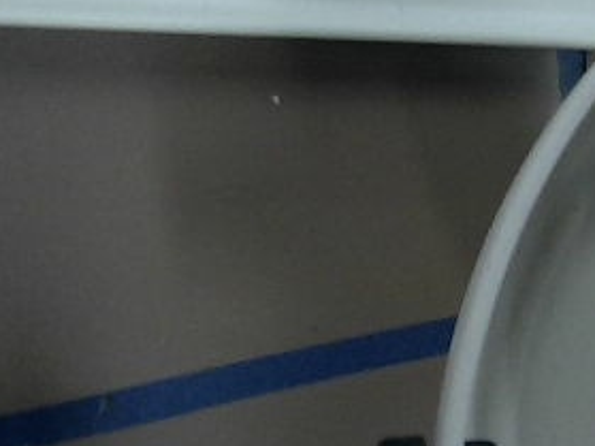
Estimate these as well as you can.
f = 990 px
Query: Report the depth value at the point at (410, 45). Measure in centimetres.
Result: The point at (410, 45) sits about 26.2 centimetres away.
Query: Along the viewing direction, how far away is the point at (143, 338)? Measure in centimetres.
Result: I'd say 25.7 centimetres.
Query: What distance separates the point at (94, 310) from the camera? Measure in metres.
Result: Its depth is about 0.253 metres.
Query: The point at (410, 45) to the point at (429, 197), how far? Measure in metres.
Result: Around 0.042 metres.
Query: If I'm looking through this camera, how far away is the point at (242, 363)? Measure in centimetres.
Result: Roughly 26.4 centimetres from the viewpoint.
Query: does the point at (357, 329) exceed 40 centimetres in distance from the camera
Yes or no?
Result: No
